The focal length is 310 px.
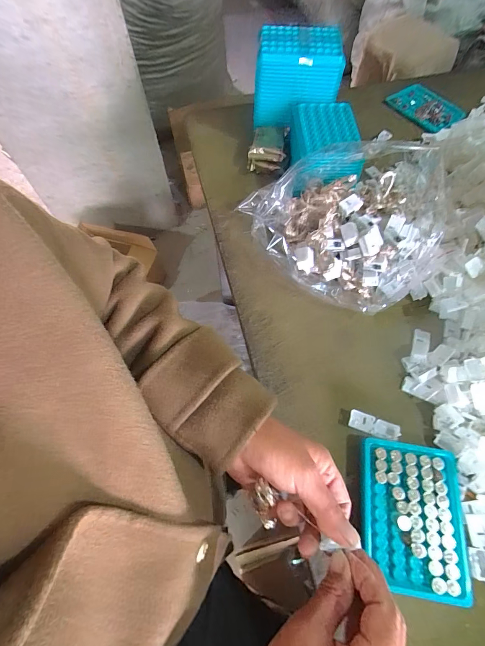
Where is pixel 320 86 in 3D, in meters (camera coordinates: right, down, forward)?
(0.115, -0.349, 0.461)

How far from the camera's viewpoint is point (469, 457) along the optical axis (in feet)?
1.07

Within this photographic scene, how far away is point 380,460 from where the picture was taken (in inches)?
12.85

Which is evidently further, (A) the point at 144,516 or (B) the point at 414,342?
(B) the point at 414,342

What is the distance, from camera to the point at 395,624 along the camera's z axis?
0.627 ft

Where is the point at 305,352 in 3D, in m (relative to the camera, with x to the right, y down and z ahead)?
(0.080, 0.038, 0.399)

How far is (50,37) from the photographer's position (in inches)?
27.51

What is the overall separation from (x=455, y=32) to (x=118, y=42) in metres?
1.30

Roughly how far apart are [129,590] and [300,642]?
0.11 m

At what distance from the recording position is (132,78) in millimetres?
823

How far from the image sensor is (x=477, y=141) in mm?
446

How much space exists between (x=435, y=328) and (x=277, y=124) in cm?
39.8

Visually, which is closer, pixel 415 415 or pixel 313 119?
pixel 415 415

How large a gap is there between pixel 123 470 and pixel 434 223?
437 millimetres

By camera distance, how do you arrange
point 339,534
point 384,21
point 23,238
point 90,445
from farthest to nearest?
point 384,21
point 339,534
point 90,445
point 23,238

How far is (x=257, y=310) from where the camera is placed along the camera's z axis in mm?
427

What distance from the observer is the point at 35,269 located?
0.511 ft

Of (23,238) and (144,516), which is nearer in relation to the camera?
(23,238)

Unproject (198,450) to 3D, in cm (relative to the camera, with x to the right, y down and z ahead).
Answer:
(-3.7, 10.8, 26.6)

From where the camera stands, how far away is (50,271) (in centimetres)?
16.1

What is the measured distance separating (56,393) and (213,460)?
0.14m

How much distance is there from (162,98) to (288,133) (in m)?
1.07

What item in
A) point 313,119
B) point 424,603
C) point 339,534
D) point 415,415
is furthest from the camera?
point 313,119
